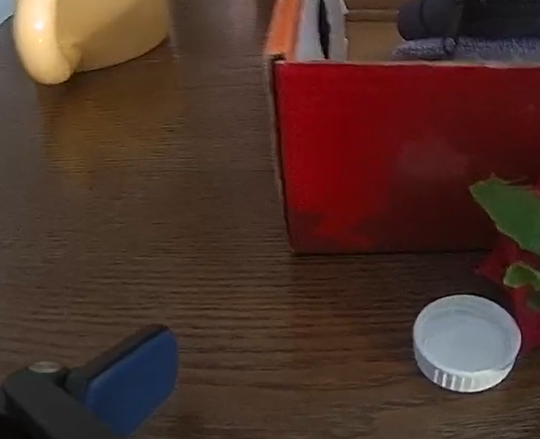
[request] Does the spot at pixel (430, 240) appear deeper in the image than the spot at pixel (518, 277)?
Options: No | Yes
[reply] Yes
[request] Estimate the distance between the camera and the spot at pixel (439, 7).
Options: 9 in | 1 in | 2 in | 4 in
[reply] 9 in
[request] please estimate depth for the spot at pixel (447, 368)
Options: 1 in | 3 in | 6 in
[reply] 6 in
[request] From the spot at pixel (430, 240), how far is the spot at pixel (518, 277)?
Options: 4 in | 2 in | 9 in | 18 in
[reply] 2 in
[request] From this vantage point, how far off is the spot at pixel (275, 389)?
Options: 2 in | 3 in | 7 in
[reply] 7 in
